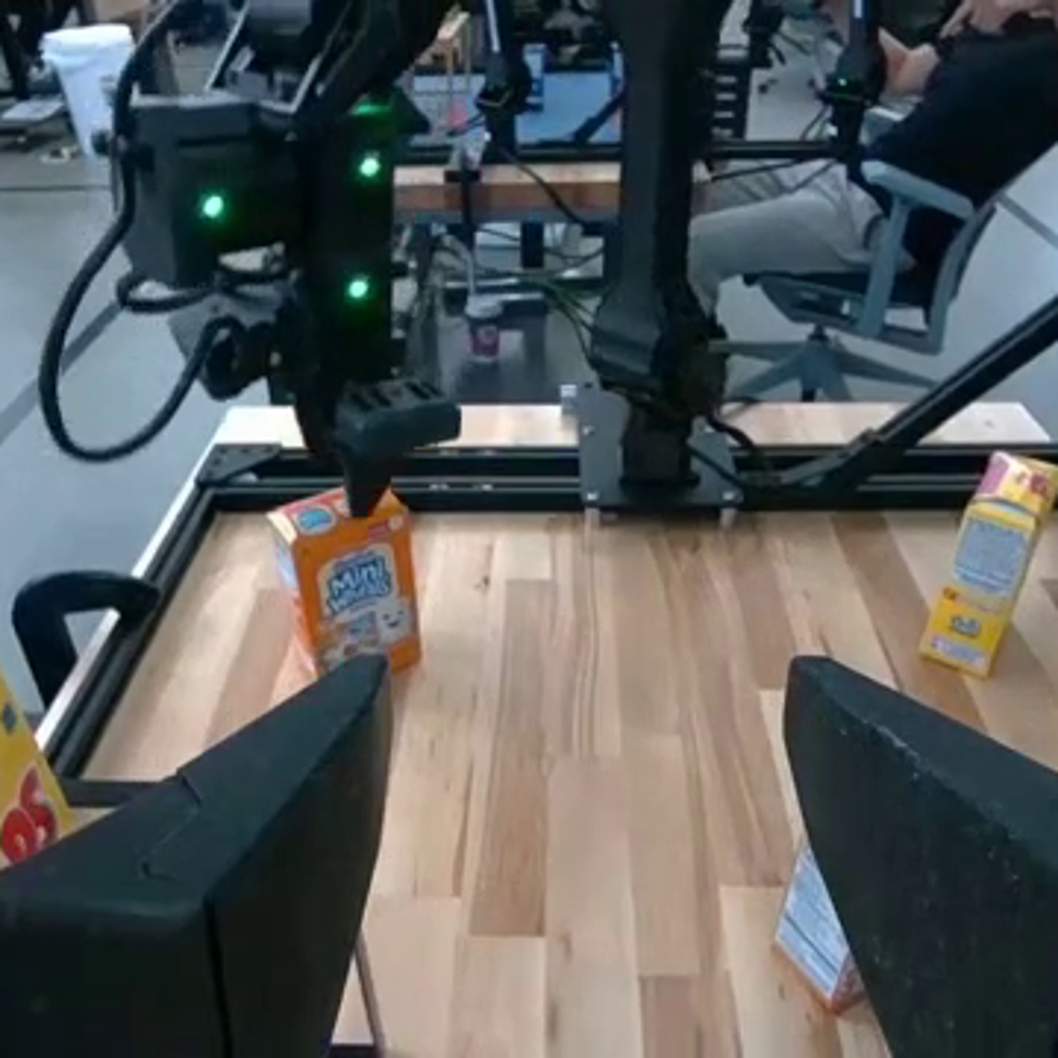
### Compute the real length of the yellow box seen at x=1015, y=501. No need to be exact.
5 inches

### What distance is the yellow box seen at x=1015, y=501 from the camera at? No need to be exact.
22 inches

